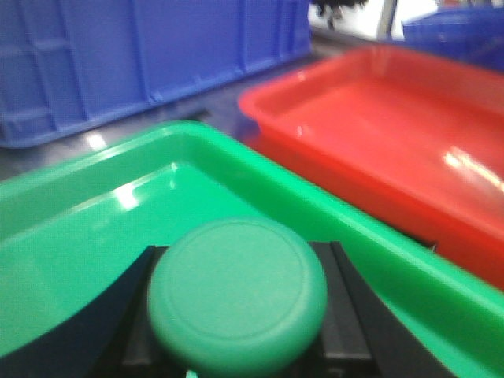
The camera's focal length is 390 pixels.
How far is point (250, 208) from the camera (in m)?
0.281
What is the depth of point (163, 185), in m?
0.304
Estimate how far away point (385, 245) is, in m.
0.217
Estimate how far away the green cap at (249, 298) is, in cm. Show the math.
True size ≈ 3.5 cm
Opposite edges: (147, 298), (327, 298)
Size in the image = 327 - 147 = 180 px
Depth = focal length · true size / size in the image = 390 · 3.5 / 180 = 7.6 cm
